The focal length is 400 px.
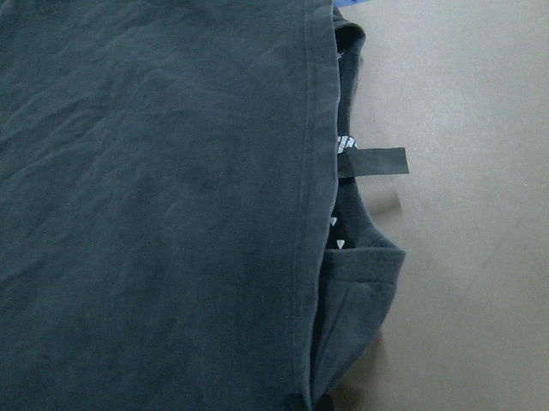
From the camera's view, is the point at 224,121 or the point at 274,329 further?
the point at 224,121

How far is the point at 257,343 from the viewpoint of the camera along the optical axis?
20.4cm

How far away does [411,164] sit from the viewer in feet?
0.79

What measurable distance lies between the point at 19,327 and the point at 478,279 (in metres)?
0.27

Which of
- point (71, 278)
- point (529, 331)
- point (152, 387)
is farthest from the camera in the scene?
point (71, 278)

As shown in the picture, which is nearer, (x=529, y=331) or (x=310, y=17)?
(x=529, y=331)

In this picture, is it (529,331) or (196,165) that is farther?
(196,165)

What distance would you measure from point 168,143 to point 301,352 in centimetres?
17.0

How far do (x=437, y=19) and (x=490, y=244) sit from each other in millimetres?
174

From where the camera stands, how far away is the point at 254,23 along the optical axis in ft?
1.04

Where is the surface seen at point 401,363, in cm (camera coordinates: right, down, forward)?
(6.1, 7.8, 19.3)

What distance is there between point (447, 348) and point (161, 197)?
0.19m

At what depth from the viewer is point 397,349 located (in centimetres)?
19.6

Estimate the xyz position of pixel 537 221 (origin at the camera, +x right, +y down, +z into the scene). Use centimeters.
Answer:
(13.8, 0.9, 20.9)

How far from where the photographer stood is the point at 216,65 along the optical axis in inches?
12.07

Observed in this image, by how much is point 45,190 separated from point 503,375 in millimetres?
306

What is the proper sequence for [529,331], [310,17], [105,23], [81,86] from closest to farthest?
[529,331], [310,17], [81,86], [105,23]

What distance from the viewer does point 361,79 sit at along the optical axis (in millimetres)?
278

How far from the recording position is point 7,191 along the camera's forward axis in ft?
0.97

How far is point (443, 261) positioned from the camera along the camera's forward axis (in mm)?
210

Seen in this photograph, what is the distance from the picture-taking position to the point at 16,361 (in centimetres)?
23.0

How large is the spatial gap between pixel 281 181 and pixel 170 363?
0.391 ft

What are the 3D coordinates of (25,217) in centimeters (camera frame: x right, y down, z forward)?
(-17.8, 1.0, 28.1)
